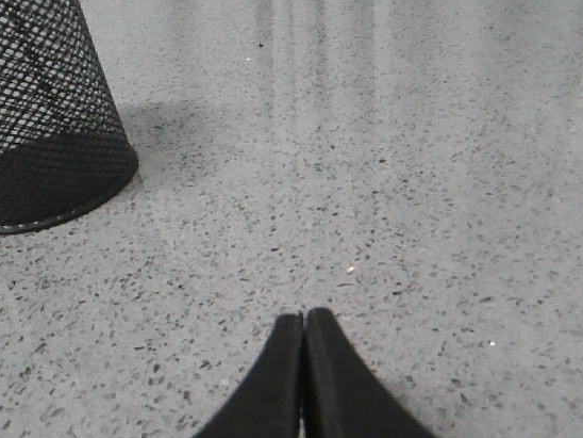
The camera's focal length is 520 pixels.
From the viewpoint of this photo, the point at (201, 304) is 18.3 centimeters away.
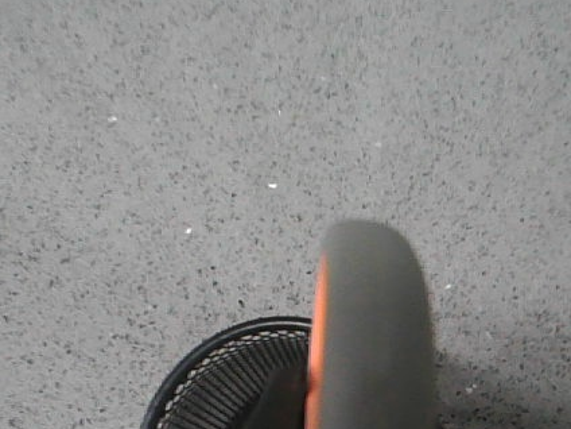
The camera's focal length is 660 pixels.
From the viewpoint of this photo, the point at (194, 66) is 39.5 centimeters away.
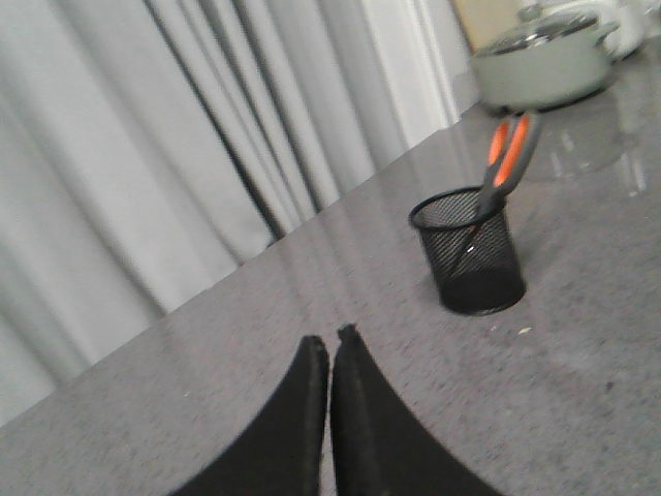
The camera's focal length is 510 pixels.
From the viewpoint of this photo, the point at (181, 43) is 71.8 centimeters away.
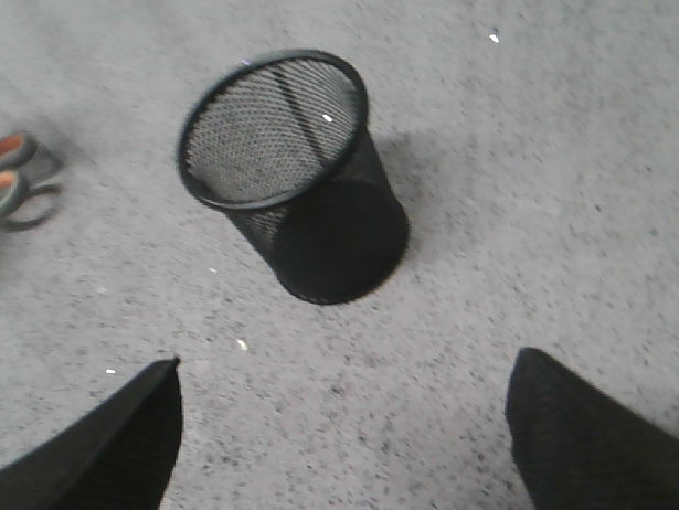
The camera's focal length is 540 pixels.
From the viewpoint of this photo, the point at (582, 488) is 8.6 centimeters away.
